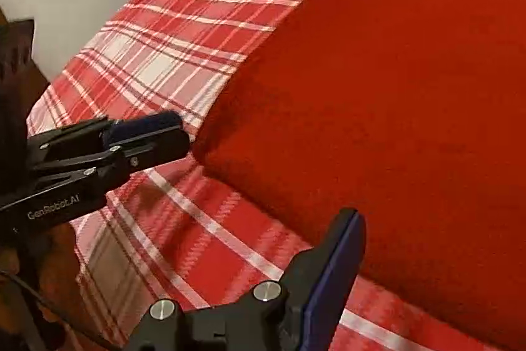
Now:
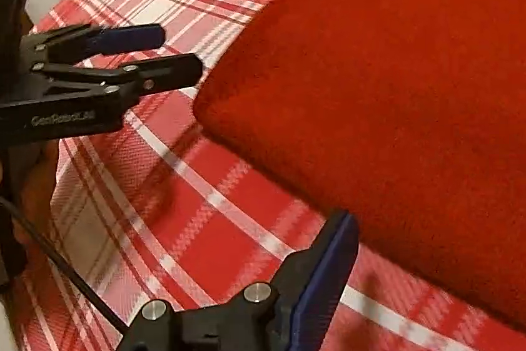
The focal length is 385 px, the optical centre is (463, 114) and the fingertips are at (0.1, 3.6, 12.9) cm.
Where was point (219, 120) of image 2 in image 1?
[218, 161]
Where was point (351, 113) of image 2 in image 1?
[335, 149]
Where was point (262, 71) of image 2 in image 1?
[251, 114]
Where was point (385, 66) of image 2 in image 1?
[361, 103]
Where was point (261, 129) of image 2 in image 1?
[256, 168]
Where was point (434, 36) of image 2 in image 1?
[402, 71]
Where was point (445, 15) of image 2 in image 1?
[409, 49]
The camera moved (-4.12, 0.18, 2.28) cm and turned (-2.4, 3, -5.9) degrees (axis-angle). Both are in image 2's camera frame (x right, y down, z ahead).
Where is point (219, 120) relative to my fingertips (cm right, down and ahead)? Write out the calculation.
In image 1: (218, 161)
Lens distortion: too large to triangulate
Estimated depth ~ 16.9 cm
Right of the camera ~ -12.5 cm
Down from the camera ~ 0.3 cm
From the fingertips = (right, down, depth) - fingertips = (-12.5, 0.3, 16.9) - (0.1, 3.6, 12.9) = (-12.6, -3.3, 4.0) cm
If I closed now, would that point be between the fingertips? no
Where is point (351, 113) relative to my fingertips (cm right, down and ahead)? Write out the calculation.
In image 1: (335, 149)
Lens distortion: too large to triangulate
Estimated depth ~ 16.2 cm
Right of the camera ~ -4.9 cm
Down from the camera ~ 0.0 cm
From the fingertips = (right, down, depth) - fingertips = (-4.9, 0.0, 16.2) - (0.1, 3.6, 12.9) = (-5.0, -3.6, 3.3) cm
If I closed now, would that point be between the fingertips? no
